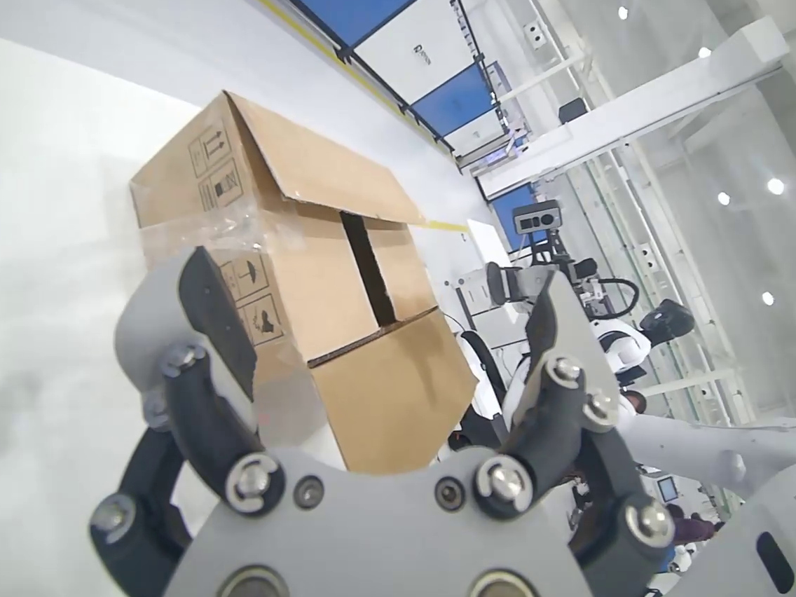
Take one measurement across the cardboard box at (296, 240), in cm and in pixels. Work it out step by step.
True size ≈ 37.0 cm
Edges: (202, 111), (442, 442)
Size in pixels = √((442 - 202)² + (442 - 111)²) = 409 px
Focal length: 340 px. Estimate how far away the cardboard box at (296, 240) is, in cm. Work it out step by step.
Distance from the camera = focal length · true size / size in pixels = 340 · 37.0 / 409 = 30.8 cm
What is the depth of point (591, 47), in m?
5.754
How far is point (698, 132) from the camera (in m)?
5.926
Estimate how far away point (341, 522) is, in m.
0.054
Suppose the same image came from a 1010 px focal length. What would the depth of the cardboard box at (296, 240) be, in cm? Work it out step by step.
Distance from the camera = focal length · true size / size in pixels = 1010 · 37.0 / 409 = 91.4 cm
